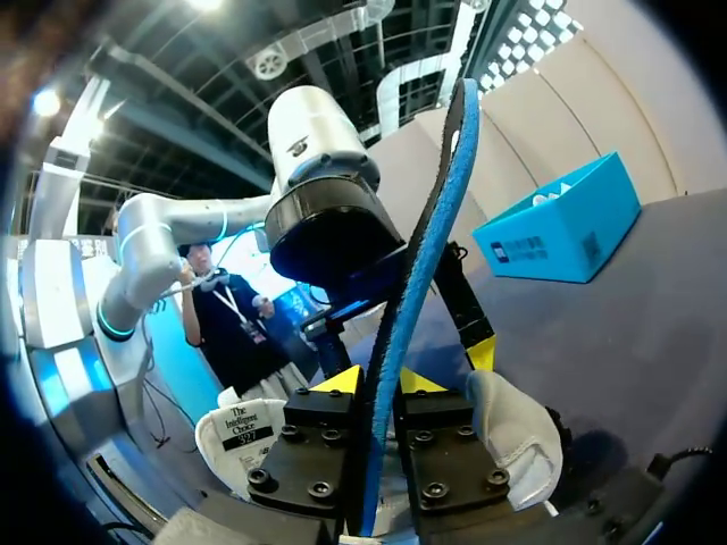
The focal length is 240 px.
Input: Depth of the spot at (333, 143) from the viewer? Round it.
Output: 18 cm
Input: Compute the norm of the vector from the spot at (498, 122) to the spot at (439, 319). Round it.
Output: 217 cm
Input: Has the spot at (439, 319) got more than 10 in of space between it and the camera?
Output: yep
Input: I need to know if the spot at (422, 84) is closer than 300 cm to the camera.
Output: nope
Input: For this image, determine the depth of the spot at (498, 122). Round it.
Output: 170 cm
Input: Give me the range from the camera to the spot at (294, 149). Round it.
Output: 18 cm
